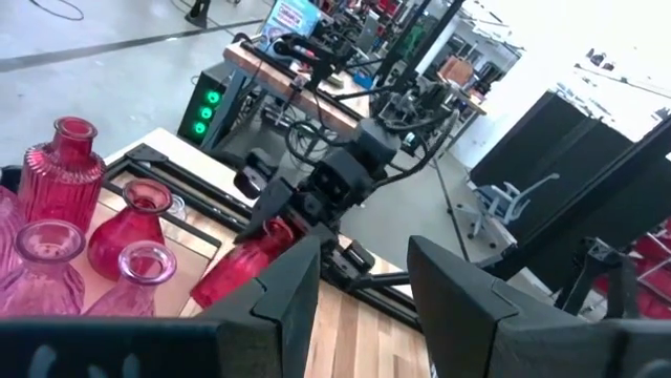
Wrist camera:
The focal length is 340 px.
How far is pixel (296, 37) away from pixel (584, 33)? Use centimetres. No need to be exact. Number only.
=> 545
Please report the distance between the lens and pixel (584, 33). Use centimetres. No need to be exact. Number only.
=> 502
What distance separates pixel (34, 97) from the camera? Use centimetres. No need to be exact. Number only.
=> 183
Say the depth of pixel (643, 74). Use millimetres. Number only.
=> 4718
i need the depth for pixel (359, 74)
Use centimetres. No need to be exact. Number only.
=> 236
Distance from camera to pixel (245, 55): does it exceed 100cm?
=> Yes
